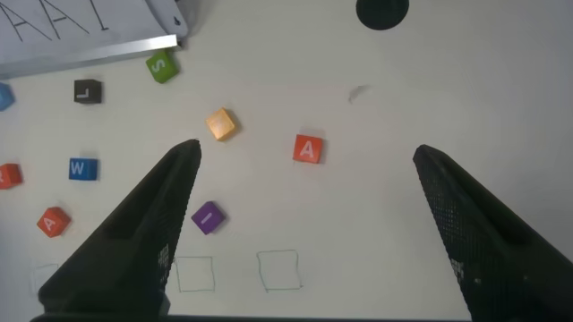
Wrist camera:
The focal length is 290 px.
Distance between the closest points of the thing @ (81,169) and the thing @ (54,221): 2.0 in
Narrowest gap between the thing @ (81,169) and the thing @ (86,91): 2.9 in
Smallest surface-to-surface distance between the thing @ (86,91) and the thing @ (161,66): 3.1 in
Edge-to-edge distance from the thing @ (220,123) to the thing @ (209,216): 3.0 in
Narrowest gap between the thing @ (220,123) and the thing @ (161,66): 3.0 in
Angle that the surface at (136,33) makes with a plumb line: 31°
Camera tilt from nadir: 9°
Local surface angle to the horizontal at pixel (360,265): 0°
